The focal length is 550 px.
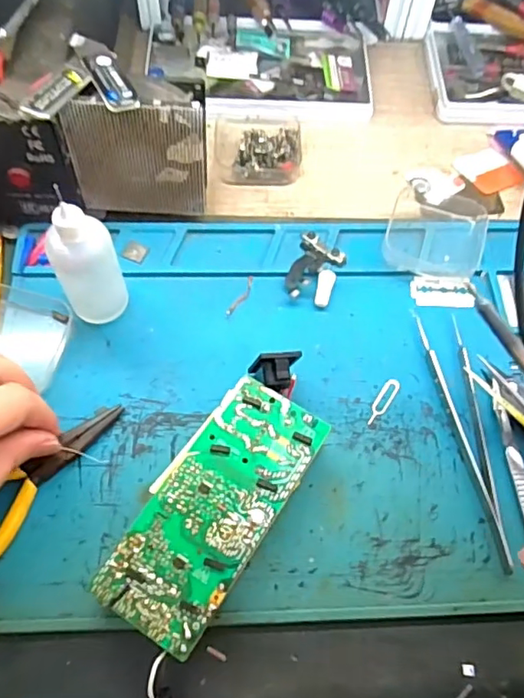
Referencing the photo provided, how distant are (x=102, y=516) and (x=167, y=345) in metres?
0.107

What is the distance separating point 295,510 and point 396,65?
1.268 feet

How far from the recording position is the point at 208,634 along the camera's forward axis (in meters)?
0.265

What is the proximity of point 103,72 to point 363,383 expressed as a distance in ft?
0.745

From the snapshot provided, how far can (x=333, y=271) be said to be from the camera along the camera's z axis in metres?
0.360

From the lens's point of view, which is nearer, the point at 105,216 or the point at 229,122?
the point at 105,216

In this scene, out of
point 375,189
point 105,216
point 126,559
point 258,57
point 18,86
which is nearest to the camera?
point 126,559

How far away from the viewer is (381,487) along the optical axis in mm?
303

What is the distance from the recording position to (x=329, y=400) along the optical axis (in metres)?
0.325

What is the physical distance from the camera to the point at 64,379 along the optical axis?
1.060 feet

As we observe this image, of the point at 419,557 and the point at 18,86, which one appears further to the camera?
the point at 18,86

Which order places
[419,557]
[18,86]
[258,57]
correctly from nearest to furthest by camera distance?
[419,557]
[18,86]
[258,57]

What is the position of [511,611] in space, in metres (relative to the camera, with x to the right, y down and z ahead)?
(0.121, 0.127, 0.260)

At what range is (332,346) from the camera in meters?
0.344

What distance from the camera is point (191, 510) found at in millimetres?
267

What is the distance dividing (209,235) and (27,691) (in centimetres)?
27.8

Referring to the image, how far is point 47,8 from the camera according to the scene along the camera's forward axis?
0.340 meters

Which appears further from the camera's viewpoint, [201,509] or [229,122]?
[229,122]

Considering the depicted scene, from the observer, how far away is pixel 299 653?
10.41 inches

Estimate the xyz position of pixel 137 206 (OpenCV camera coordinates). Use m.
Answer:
(-0.083, -0.095, 0.376)

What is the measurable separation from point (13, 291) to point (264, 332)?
0.522 ft

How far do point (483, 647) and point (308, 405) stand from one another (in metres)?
0.153

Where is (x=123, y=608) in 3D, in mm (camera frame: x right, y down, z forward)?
(-63, 118, 244)
